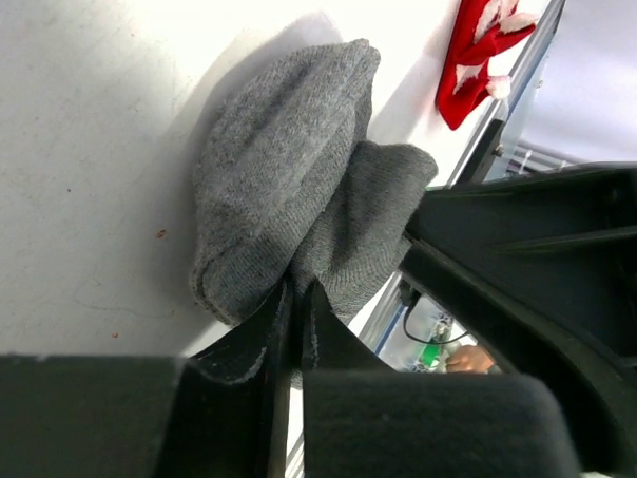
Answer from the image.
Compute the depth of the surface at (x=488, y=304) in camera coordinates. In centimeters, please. about 16.8 cm
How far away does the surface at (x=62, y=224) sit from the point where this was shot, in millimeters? about 78 mm
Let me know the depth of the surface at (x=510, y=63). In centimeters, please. about 37.4 cm
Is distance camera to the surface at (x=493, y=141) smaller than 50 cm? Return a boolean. true
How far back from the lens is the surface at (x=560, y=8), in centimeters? about 46.6 cm
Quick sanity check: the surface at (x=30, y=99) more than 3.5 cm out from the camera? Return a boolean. true
